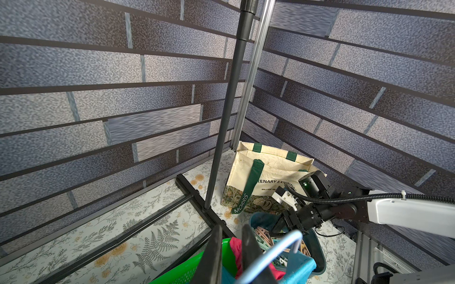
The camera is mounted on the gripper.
The separation between the fingertips and the green basket at (x=185, y=269) measures 38.4 cm.
